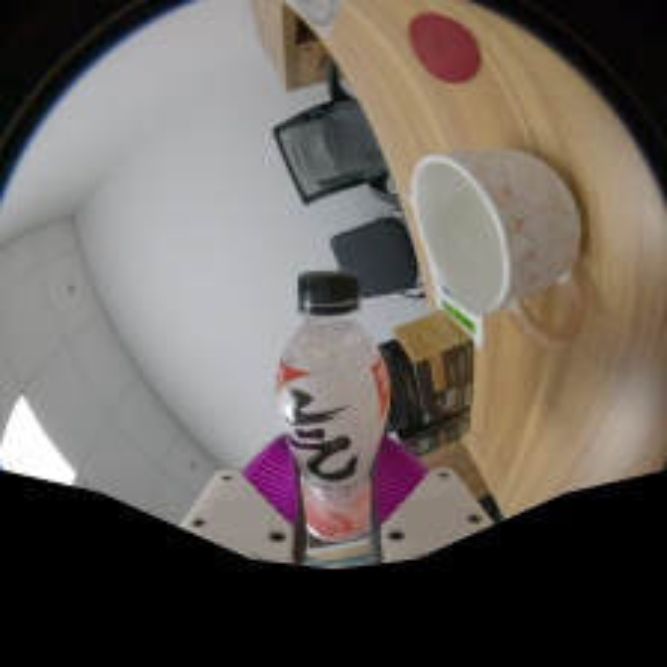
- Find the real distance, not the image one, between the surface at (388, 266) and the surface at (180, 245).
- My estimate is 123 cm.
- Answer this for the image: the surface at (221, 290) closer to the camera than the surface at (537, 424)? (yes/no)
- no
- So how far away from us is the surface at (180, 245) in this picture?
- 132 cm from the camera.
- hey which is further back, the surface at (388, 266) or the surface at (221, 394)
- The surface at (221, 394) is deeper.
- For this image, determine the depth of the surface at (186, 189).
- Approximately 118 cm.
- Estimate the camera's range to the surface at (448, 379).
- Maybe 36 cm.
- Determine the distance from the surface at (186, 189) to the surface at (221, 290).
- That's roughly 69 cm.
